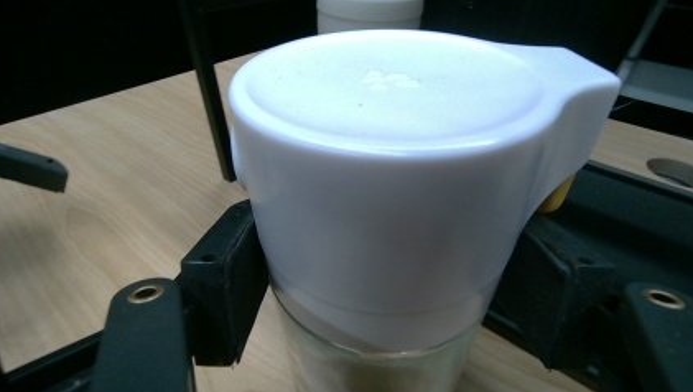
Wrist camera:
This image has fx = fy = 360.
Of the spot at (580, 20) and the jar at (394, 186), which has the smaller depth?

the jar at (394, 186)

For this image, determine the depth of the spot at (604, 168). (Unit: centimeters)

29.2 cm

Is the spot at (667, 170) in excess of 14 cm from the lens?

yes

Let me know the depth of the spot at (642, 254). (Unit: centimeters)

22.7 cm

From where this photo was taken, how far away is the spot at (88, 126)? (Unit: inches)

14.6 in

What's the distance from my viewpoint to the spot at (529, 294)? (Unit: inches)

2.9 in

